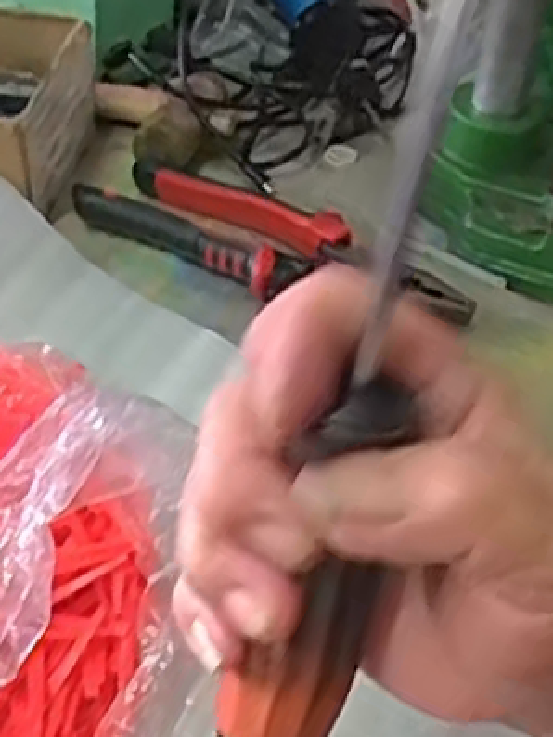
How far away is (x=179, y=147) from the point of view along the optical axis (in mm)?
635

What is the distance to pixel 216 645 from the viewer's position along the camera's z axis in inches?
8.78

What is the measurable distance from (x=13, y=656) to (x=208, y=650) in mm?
109

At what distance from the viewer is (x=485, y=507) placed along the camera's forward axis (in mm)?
187

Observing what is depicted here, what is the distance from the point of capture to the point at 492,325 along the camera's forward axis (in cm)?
56.8

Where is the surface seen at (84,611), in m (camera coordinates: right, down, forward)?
(-0.073, 0.093, 0.396)

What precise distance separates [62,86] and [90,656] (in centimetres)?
35.9

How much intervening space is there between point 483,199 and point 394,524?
469 mm

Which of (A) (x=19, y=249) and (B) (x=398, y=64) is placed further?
(B) (x=398, y=64)

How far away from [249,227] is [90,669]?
0.304m

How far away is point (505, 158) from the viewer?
24.99 inches

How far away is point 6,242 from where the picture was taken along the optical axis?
1.823 feet

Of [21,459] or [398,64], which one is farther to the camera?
[398,64]

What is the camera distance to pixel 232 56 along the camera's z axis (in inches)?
29.62

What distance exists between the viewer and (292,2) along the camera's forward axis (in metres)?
0.779

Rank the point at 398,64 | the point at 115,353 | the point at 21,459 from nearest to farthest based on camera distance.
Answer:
the point at 21,459 → the point at 115,353 → the point at 398,64

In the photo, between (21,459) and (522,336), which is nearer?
(21,459)

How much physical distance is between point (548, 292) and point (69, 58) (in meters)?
0.302

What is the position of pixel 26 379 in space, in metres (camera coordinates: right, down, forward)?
(-0.100, 0.005, 0.427)

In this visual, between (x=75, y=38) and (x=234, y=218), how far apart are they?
13.8 cm

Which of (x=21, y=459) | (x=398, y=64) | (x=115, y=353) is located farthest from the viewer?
(x=398, y=64)

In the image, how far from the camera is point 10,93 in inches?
26.57

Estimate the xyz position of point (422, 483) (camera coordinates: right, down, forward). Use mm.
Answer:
(26, 21, 188)
